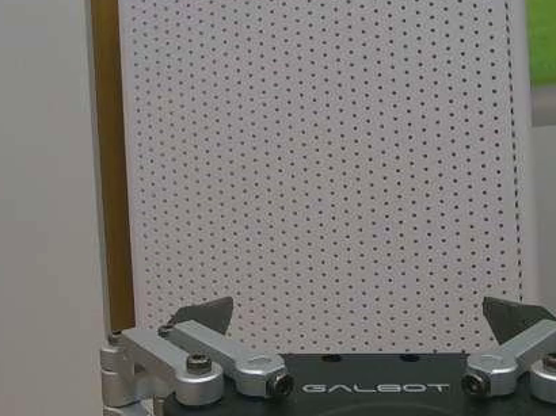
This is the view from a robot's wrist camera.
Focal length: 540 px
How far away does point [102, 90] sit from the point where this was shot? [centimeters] 84cm or so.
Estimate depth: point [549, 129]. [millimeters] Roughly 1038mm from the viewpoint.
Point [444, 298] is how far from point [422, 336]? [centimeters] 5cm or so.
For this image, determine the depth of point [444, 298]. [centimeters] That's 63cm.
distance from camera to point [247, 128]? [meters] Maybe 0.70m.
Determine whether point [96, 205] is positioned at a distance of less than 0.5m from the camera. no
